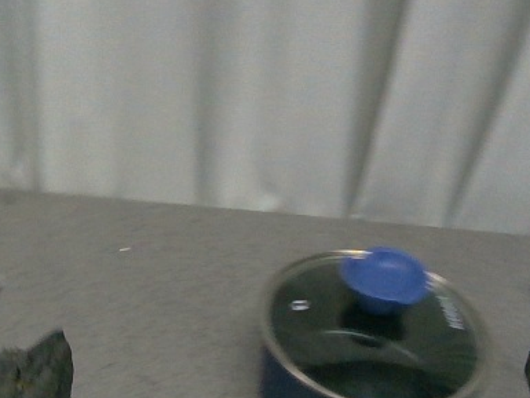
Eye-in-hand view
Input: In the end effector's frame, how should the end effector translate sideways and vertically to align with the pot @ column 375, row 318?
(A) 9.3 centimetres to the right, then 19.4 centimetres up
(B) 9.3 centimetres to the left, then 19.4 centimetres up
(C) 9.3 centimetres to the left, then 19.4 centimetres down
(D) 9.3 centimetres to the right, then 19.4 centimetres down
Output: (D) 9.3 centimetres to the right, then 19.4 centimetres down
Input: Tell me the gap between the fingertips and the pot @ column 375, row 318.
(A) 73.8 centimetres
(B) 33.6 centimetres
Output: (B) 33.6 centimetres
